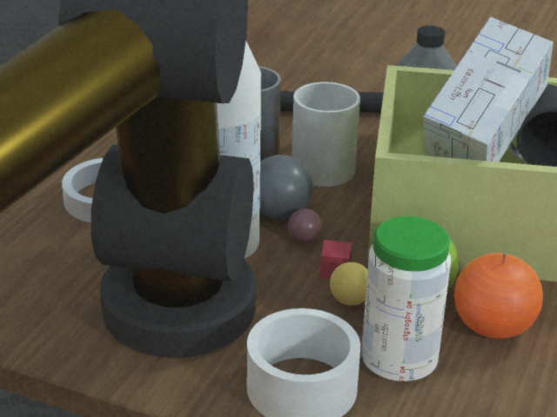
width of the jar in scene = 64mm
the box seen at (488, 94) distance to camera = 994mm
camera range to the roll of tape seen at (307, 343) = 928mm
